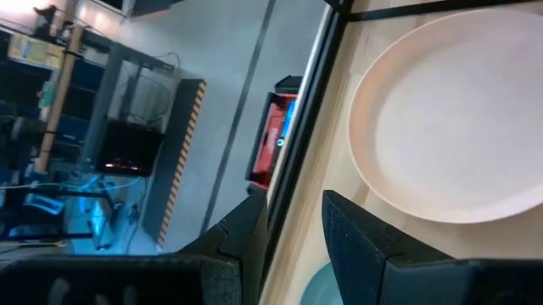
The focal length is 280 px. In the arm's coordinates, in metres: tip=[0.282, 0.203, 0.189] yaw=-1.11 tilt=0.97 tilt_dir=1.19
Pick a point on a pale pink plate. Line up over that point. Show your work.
Pale pink plate: at (449, 110)
Spot straight below the gripper: (433, 222)
Offset right in the picture: about 0.027 m
Offset up in the picture: about 0.101 m
Picture right, in the arm's axes = (cos(yaw), sin(yaw)) = (cos(-1.11), sin(-1.11)) = (0.445, -0.896)
Picture up, in the arm's axes = (-sin(yaw), cos(yaw)) = (0.896, 0.445)
Move = offset right * picture right + offset up * picture up = 0.027 * (0.445, -0.896) + 0.101 * (0.896, 0.445) = (0.103, 0.021) m
Goal = tip + move = (0.282, 0.203) + (0.103, 0.021) = (0.385, 0.224) m
Distance to move = sqrt(0.103^2 + 0.021^2) = 0.105 m
Lined up before the move (within 0.02 m)? 0.105 >= 0.02, so no
